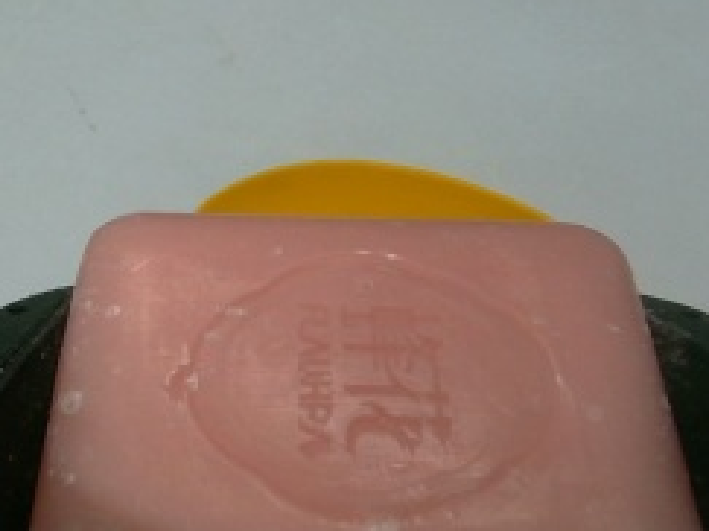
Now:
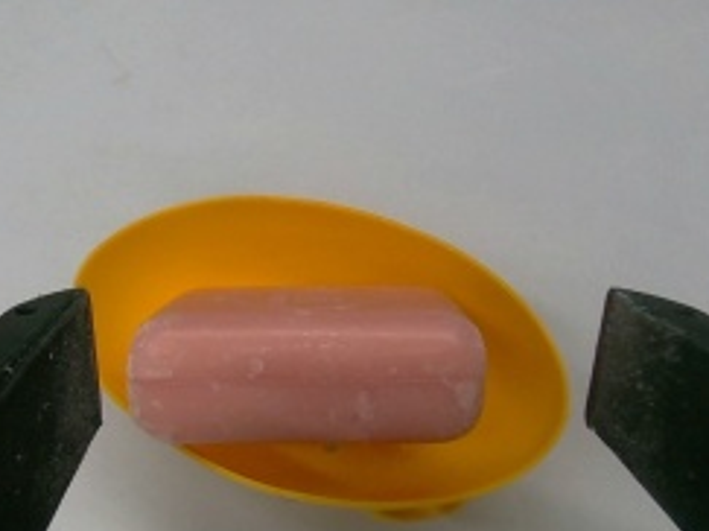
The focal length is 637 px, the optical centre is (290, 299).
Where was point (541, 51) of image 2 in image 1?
[645, 50]
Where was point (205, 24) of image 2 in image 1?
[310, 12]
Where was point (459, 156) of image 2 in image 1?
[556, 146]
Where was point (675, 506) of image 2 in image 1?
on the gripper
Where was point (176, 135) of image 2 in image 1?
[276, 113]
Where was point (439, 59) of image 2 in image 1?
[540, 54]
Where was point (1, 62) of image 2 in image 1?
[115, 39]
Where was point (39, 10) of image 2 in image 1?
out of view
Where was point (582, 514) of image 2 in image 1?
hidden
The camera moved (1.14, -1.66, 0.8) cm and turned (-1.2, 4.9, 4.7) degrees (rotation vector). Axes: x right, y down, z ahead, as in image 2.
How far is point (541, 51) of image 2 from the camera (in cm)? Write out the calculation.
Same point in image 1: (645, 50)
Lens distortion: small
With the camera's turn undone = (645, 50) rotated by (1.2, -4.9, -4.7) degrees = (558, 20)
Parallax in y = 20 − 51 = -31 px
Pixels from centre = 20 − 299 = -279 px
Depth = (focal length × move down − pixels from centre × move ahead) / parallax = (637 × (-1.66) − (-279) × 0.8) / (-31) = (-1057.42 − (-223.2)) / (-31) = -834.22 / (-31) = 26.9 cm
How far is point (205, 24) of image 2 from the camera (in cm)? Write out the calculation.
Same point in image 1: (310, 12)
Lens distortion: small
With the camera's turn undone = (310, 12) rotated by (1.2, -4.9, -4.7) degrees = (231, -3)
Parallax in y = -3 − 24 = -27 px
Pixels from centre = -3 − 299 = -302 px
Depth = (focal length × move down − pixels from centre × move ahead) / parallax = (637 × (-1.66) − (-302) × 0.8) / (-27) = (-1057.42 − (-241.6)) / (-27) = -815.82 / (-27) = 30.2 cm
